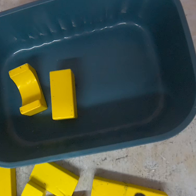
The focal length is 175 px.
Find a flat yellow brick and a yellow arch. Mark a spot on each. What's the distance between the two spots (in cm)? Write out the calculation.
Flat yellow brick: pixel (62, 95), depth: about 21.9 cm
Yellow arch: pixel (27, 89), depth: about 23.6 cm
Gap in the image plane: about 5.0 cm
Depth gap = 23.6 - 21.9 = 1.7 cm
Total distance = sqrt(gap in the image plane^2 + depth gap^2) = sqrt(5.0^2 + 1.7^2) = 5.3 cm
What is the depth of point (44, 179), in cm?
23.0
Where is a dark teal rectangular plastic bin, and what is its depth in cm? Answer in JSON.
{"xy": [122, 78], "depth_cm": 23.8}
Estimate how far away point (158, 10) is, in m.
0.203
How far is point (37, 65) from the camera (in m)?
0.256
